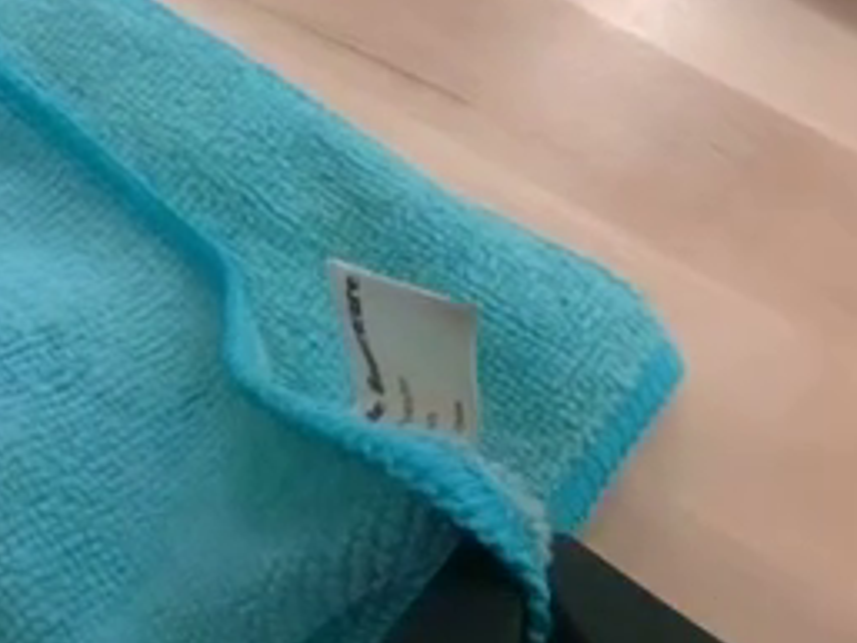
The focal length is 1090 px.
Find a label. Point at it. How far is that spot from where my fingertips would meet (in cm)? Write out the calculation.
Where the fingertips would meet: pixel (551, 574), depth ≈ 10.9 cm
Label: pixel (408, 328), depth ≈ 16.8 cm
Ahead = object depth − fingertip depth = 16.8 − 10.9 = 5.9 cm
Right of the fingertips ≈ -1.6 cm
Down from the fingertips ≈ -2.8 cm
Distance = √(ahead² + right² + down²) = √(5.9² + (-1.6)² + (-2.8)²) = 6.7 cm
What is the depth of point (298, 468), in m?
0.146
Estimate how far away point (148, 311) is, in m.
0.162
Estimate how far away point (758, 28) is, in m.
0.226
